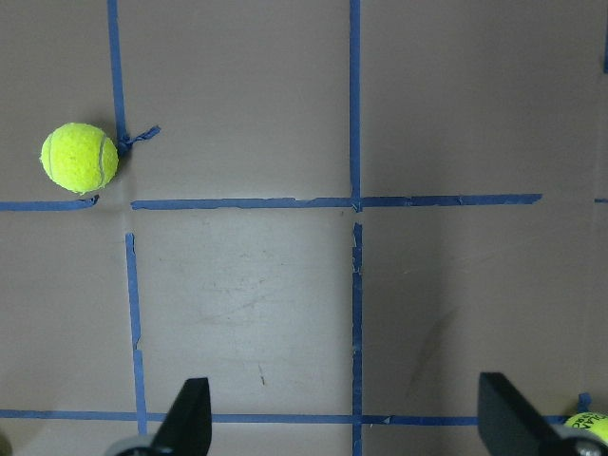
Give the lateral move that would center the gripper on the tennis ball at (x=79, y=157). left by 220 millimetres
What forward distance along the tool axis separates the fingertips from the tennis ball at (x=79, y=157)? ~252 millimetres
